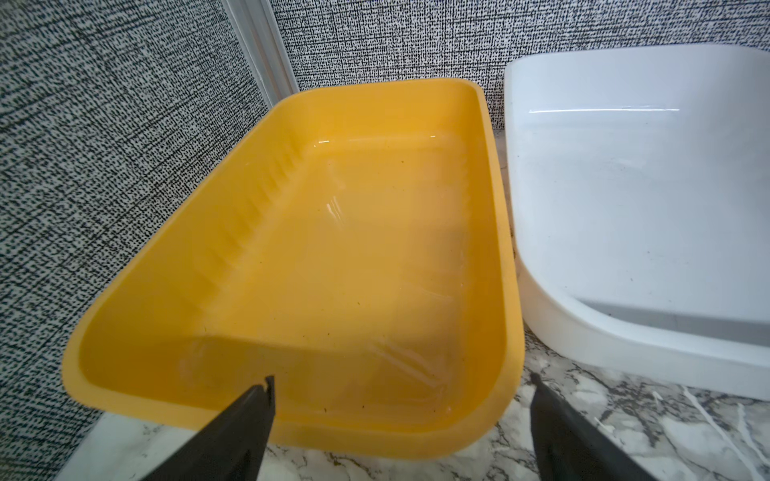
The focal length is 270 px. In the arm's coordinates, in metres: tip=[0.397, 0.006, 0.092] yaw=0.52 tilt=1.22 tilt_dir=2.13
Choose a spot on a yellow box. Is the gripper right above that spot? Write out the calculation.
Yellow box: at (327, 269)
Spot straight below the gripper: (407, 439)
Error right in the picture ≈ -0.066 m
Error up in the picture ≈ 0.116 m
Picture right, in the arm's axes = (cos(yaw), sin(yaw)) = (cos(0.52), sin(0.52)) = (0.868, 0.497)
Picture up, in the arm's axes = (-sin(yaw), cos(yaw)) = (-0.497, 0.868)
Move = error right * picture right + error up * picture up = -0.066 * (0.868, 0.497) + 0.116 * (-0.497, 0.868) = (-0.115, 0.068) m
Target = tip + move = (0.397, 0.006) + (-0.115, 0.068) = (0.282, 0.074) m
Length of the move = sqrt((-0.115)^2 + 0.068^2) = 0.134 m
Lined up (within 0.02 m)? 0.134 >= 0.02, so no
